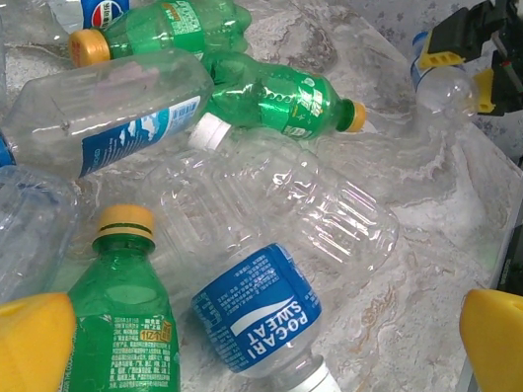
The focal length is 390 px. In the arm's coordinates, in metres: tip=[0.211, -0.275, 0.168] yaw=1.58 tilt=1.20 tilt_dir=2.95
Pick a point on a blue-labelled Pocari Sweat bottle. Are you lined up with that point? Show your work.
Blue-labelled Pocari Sweat bottle: at (260, 321)
Spot straight below the gripper: (162, 386)
Gap right in the image ≈ 0.044 m
Gap up in the image ≈ 0.034 m
Image right, in the arm's axes = (cos(yaw), sin(yaw)) = (cos(1.58), sin(1.58)) = (-0.009, 1.000)
Image up, in the arm's axes = (-sin(yaw), cos(yaw)) = (-1.000, -0.009)
Move = gap right × image right + gap up × image up = 0.044 × (-0.009, 1.000) + 0.034 × (-1.000, -0.009) = (-0.034, 0.044) m
Target = tip + move = (0.211, -0.275) + (-0.034, 0.044) = (0.177, -0.231) m
Length of the move = √((-0.034)² + 0.044²) = 0.056 m
Lined up (within 0.02 m)? 0.056 ≥ 0.02, so no
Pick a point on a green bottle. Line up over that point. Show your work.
Green bottle: at (127, 336)
Spot straight below the gripper: (162, 386)
Gap right in the image ≈ -0.018 m
Gap up in the image ≈ 0.017 m
Image right, in the arm's axes = (cos(yaw), sin(yaw)) = (cos(1.58), sin(1.58)) = (-0.009, 1.000)
Image up, in the arm's axes = (-sin(yaw), cos(yaw)) = (-1.000, -0.009)
Move = gap right × image right + gap up × image up = -0.018 × (-0.009, 1.000) + 0.017 × (-1.000, -0.009) = (-0.017, -0.018) m
Target = tip + move = (0.211, -0.275) + (-0.017, -0.018) = (0.194, -0.293) m
Length of the move = √((-0.017)² + (-0.018)²) = 0.025 m
Lined up before the move (within 0.02 m)? 0.025 ≥ 0.02, so no
